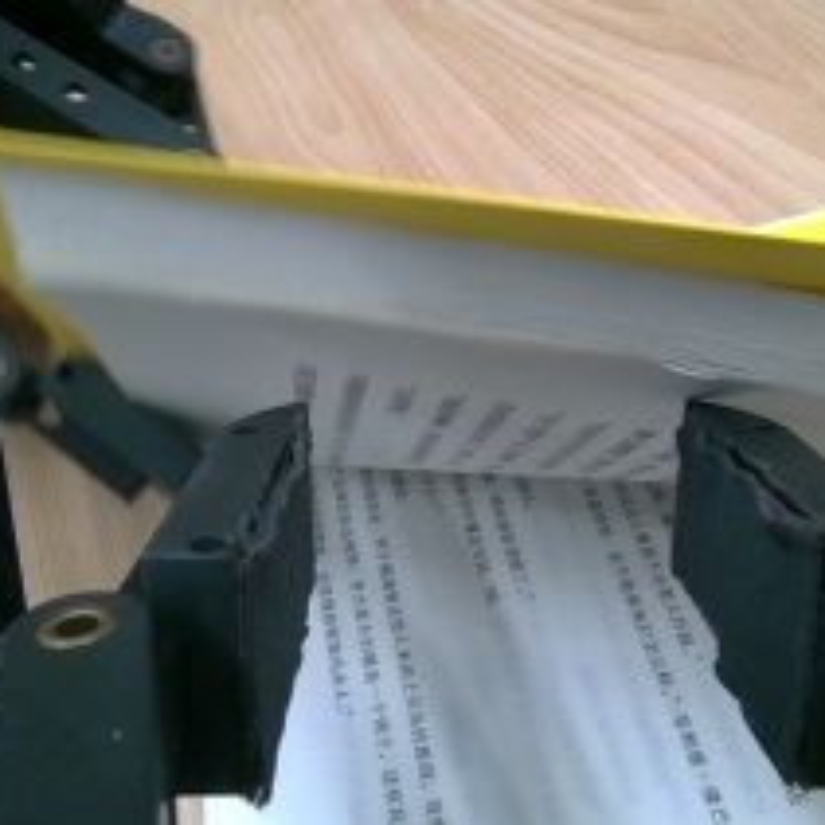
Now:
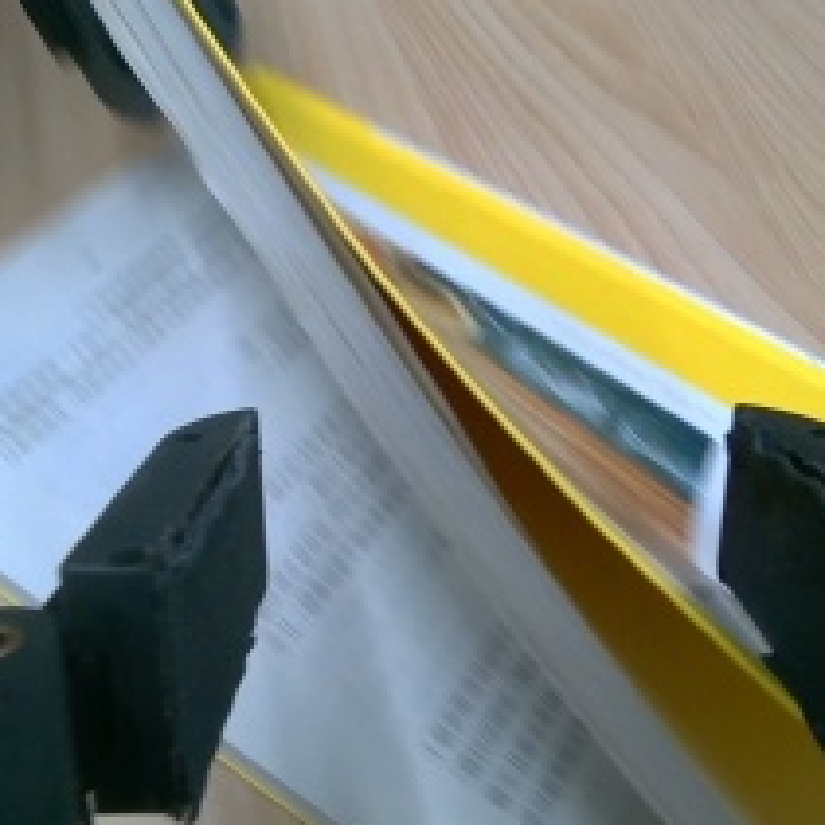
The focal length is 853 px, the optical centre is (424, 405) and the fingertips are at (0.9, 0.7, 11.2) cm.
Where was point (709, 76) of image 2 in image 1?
[731, 0]
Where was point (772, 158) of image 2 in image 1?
[813, 52]
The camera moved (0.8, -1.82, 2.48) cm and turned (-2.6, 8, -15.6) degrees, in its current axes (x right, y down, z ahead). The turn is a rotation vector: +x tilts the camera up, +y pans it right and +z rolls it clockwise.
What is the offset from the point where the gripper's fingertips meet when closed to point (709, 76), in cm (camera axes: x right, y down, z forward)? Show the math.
Same point in image 1: (731, 0)
Lens distortion: small
With the camera's turn undone = (731, 0) rotated by (2.6, -8, 15.6) degrees = (706, 53)
Disparity in y = 53 - 76 = -23 px
Pixels from centre = 53 - 405 = -352 px
Depth = (focal length · move down - pixels from centre · move ahead) / disparity = (853 · (-1.82) - (-352) · 2.48) / (-23) = (-1552.46 - (-872.96)) / (-23) = -679.5 / (-23) = 29.5 cm
Right of the camera ≈ 9.9 cm
Down from the camera ≈ -11.5 cm
Offset = (right, down, depth) - fingertips = (9.9, -11.5, 29.5) - (0.9, 0.7, 11.2) = (9.0, -12.2, 18.3) cm
Between the fingers? no
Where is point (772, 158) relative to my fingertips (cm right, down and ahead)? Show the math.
Same point in image 1: (813, 52)
Lens distortion: small
With the camera's turn undone = (813, 52) rotated by (2.6, -8, 15.6) degrees = (764, 126)
Disparity in y = 126 - 158 = -32 px
Pixels from centre = 126 - 405 = -279 px
Depth = (focal length · move down - pixels from centre · move ahead) / disparity = (853 · (-1.82) - (-279) · 2.48) / (-32) = (-1552.46 - (-691.92)) / (-32) = -860.54 / (-32) = 26.9 cm
Right of the camera = (x - centre x) · depth / focal length = (772 - 424) · 26.9 / 853 = 11.0 cm
Down from the camera = (y - centre y) · depth / focal length = (158 - 405) · 26.9 / 853 = -7.8 cm
Offset = (right, down, depth) - fingertips = (11.0, -7.8, 26.9) - (0.9, 0.7, 11.2) = (10.1, -8.5, 15.7) cm
Between the fingers? no
